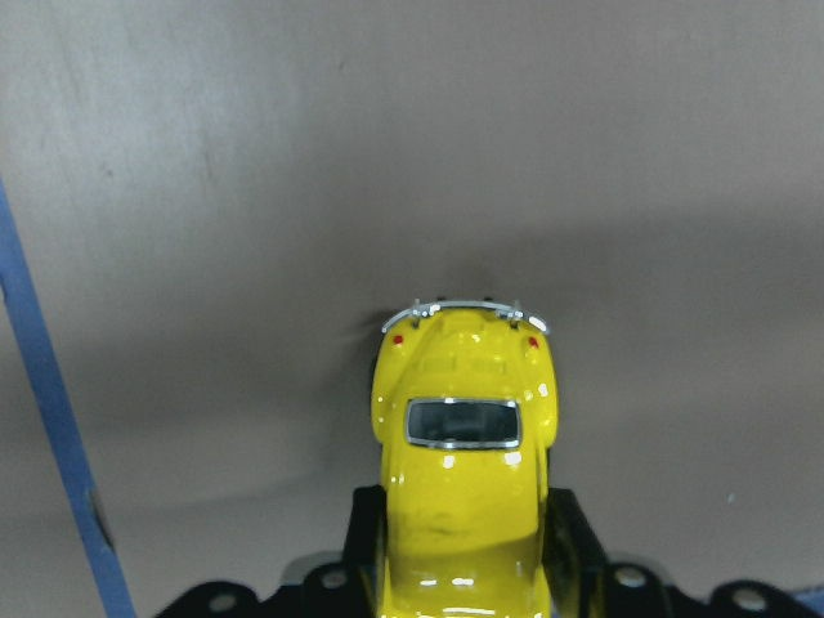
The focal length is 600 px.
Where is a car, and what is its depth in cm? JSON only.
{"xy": [465, 392], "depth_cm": 13.5}
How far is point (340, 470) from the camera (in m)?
0.18
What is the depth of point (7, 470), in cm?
18.7
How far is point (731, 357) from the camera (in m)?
0.17
